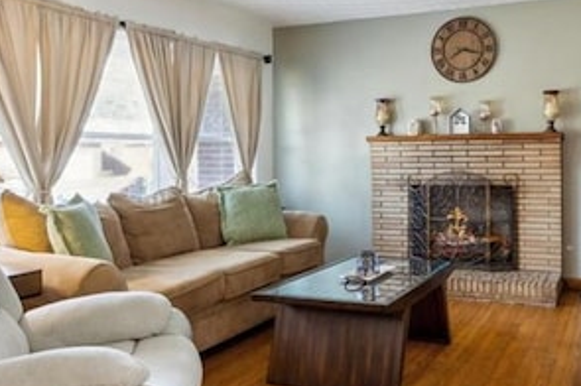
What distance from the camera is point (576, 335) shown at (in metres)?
3.63

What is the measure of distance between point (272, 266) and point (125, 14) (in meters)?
2.13

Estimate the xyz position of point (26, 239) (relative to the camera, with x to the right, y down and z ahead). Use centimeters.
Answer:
(-135, 24, 332)

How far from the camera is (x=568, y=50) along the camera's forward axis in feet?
15.5

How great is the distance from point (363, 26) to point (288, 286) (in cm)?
330

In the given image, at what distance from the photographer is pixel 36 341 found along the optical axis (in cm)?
227

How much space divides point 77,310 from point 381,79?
3948 millimetres

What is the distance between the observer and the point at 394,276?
10.8ft

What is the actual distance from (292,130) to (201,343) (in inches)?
120

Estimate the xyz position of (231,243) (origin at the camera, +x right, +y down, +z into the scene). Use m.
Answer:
(-0.42, 0.37, 4.59)

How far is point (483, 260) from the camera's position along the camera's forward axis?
16.5ft

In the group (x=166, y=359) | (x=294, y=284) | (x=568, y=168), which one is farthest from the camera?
(x=568, y=168)

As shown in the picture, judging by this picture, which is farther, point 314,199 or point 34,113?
point 314,199

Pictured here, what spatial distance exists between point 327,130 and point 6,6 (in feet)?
10.0

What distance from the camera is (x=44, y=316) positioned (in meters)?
2.33

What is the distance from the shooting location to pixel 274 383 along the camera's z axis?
3.08 metres

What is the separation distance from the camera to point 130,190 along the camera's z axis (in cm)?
475

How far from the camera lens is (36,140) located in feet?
12.6

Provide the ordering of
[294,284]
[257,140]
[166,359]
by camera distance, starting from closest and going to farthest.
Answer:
[166,359], [294,284], [257,140]

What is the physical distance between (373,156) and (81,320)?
144 inches

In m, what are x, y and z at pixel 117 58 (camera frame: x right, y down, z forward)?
(-1.24, -1.00, 4.55)

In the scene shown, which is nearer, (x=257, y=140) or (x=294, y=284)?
(x=294, y=284)

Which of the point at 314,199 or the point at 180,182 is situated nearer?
the point at 180,182
